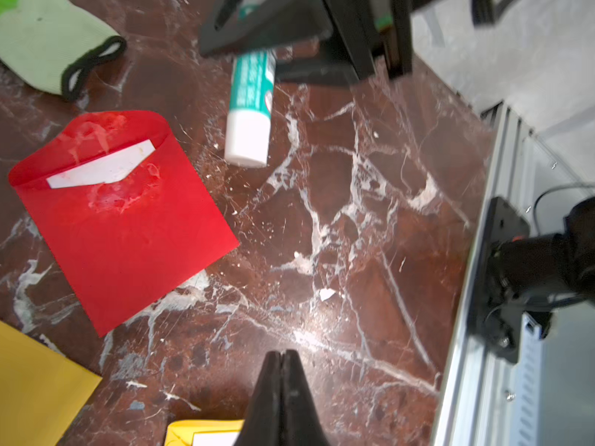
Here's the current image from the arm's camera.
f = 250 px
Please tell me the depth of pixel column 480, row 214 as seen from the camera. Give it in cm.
36.6 cm.
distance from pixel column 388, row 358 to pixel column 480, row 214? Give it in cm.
24.7 cm.
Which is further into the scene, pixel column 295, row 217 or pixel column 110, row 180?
Pixel column 295, row 217.
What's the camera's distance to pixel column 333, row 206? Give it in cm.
26.4 cm.
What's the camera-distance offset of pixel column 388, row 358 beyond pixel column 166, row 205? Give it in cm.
5.1 cm.
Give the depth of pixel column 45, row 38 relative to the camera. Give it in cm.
18.0 cm.
